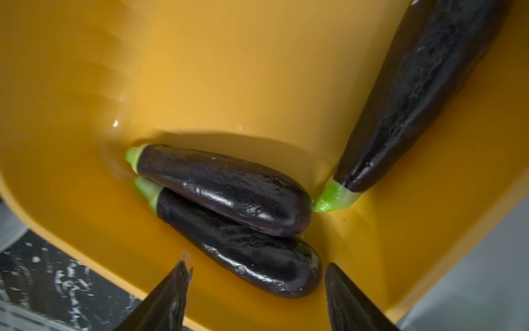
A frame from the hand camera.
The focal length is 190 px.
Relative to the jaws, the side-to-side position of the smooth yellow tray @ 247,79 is 9 millimetres left.
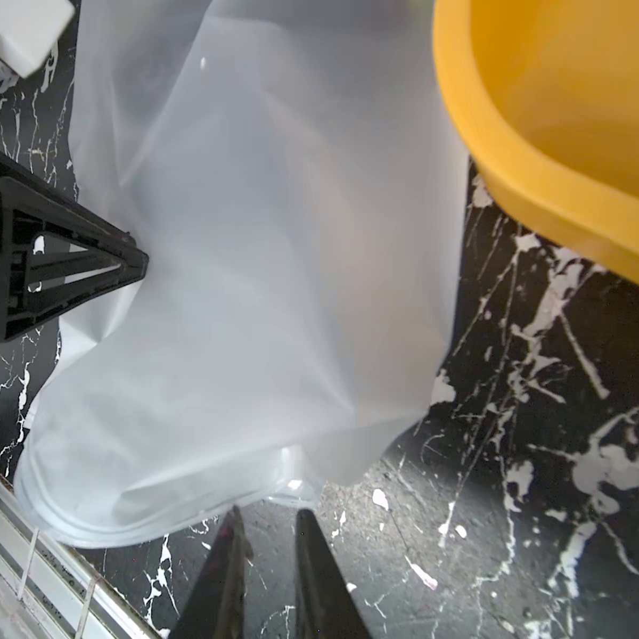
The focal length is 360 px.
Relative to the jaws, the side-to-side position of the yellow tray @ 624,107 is 118 millimetres right.
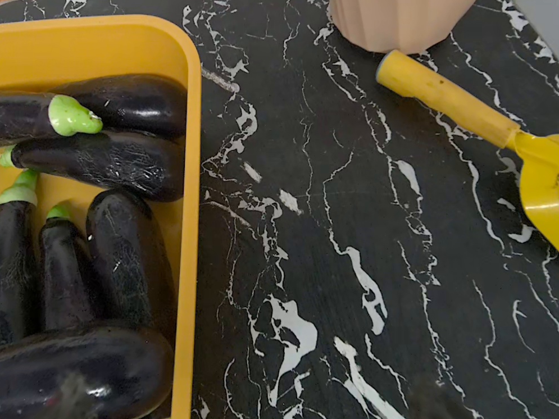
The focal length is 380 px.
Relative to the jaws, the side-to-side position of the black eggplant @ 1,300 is 145 millimetres left.
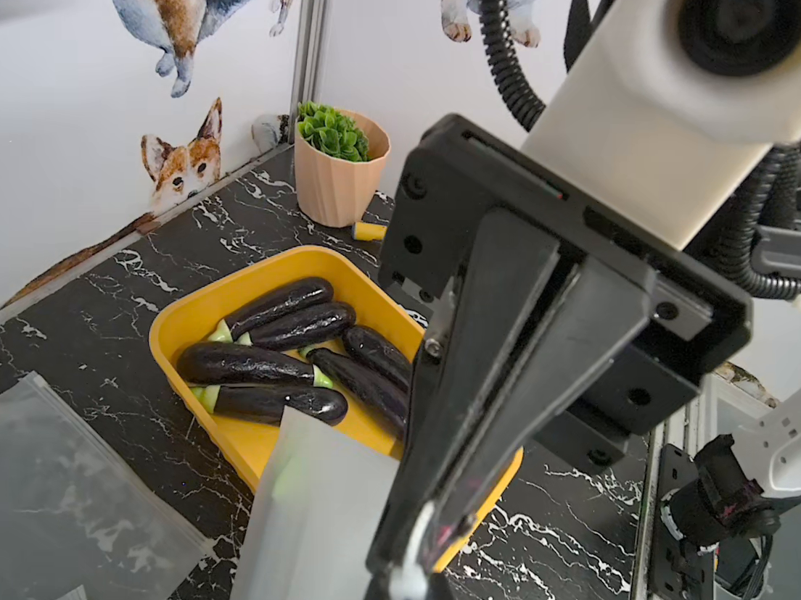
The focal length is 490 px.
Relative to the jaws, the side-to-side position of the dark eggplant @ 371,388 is 44 millimetres left.
